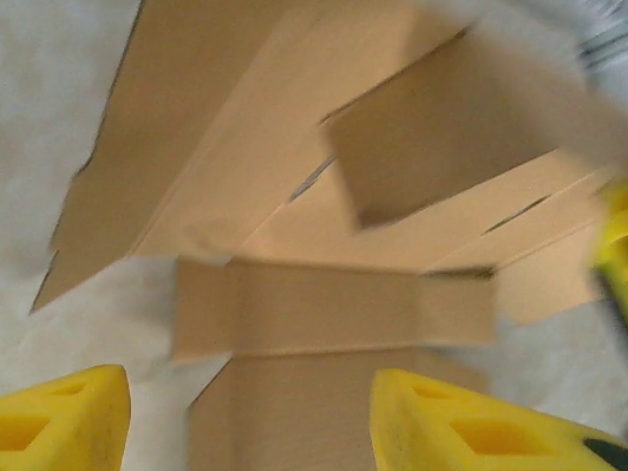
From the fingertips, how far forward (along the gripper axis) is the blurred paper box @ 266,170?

10.0 cm

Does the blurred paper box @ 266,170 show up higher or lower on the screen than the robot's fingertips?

higher

